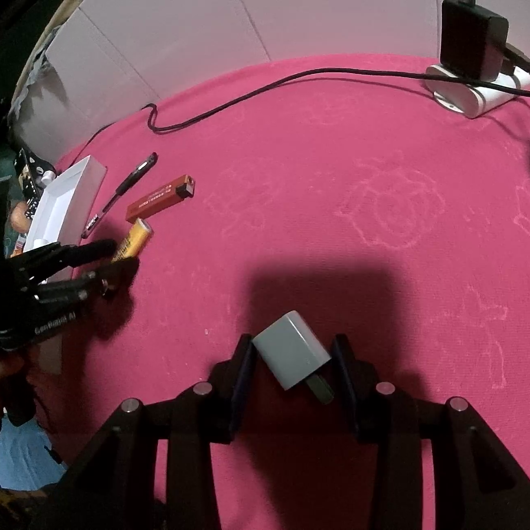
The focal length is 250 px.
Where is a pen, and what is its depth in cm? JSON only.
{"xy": [149, 162], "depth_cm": 22.0}
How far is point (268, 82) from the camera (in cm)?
20.6
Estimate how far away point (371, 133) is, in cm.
15.3
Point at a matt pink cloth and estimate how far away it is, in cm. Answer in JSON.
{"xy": [408, 225], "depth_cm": 13.1}
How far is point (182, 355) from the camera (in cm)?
15.6
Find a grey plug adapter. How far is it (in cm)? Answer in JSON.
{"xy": [292, 352], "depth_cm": 10.4}
